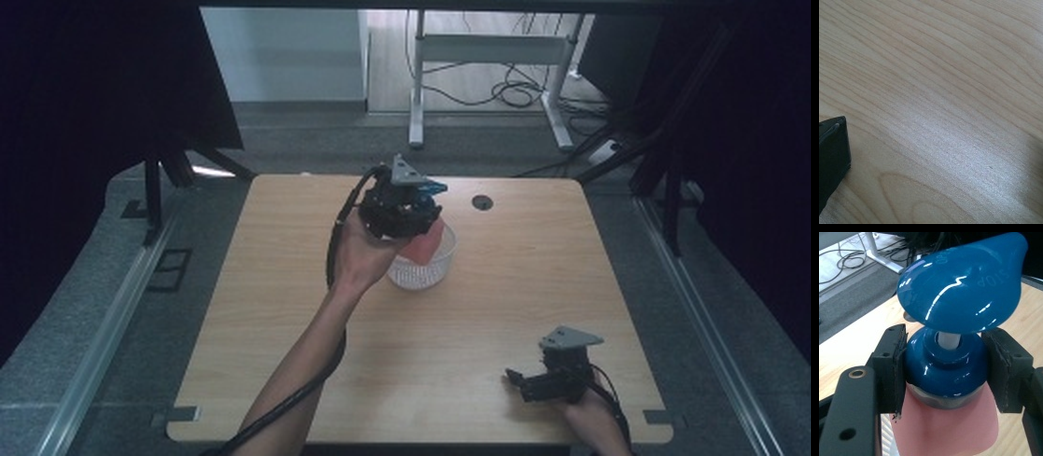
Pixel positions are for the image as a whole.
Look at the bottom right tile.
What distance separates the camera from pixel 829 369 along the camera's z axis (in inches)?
15.01

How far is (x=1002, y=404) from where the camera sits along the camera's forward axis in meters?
0.087

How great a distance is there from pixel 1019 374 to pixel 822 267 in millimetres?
2155

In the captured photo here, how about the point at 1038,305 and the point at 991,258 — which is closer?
the point at 991,258

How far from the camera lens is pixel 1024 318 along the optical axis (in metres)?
0.421

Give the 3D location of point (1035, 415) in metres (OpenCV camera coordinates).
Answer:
(0.037, 0.025, 0.072)

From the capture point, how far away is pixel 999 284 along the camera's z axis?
0.213 feet

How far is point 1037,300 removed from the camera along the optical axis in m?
0.449

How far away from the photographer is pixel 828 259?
1.913 m

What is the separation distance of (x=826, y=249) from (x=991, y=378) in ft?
7.913

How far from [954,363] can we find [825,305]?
1.661 m

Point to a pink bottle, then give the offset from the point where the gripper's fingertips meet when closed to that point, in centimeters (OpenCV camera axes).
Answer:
(948, 430), offset (-0.1, 4.2, -0.8)

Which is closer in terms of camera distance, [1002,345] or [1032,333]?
[1002,345]

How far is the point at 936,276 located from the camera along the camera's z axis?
6.5 cm

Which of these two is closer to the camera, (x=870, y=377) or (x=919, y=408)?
(x=870, y=377)

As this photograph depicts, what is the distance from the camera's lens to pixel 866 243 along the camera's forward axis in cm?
194.2

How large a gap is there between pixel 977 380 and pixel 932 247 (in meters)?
1.937

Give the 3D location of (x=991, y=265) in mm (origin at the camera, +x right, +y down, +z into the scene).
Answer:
(20, -26, 66)
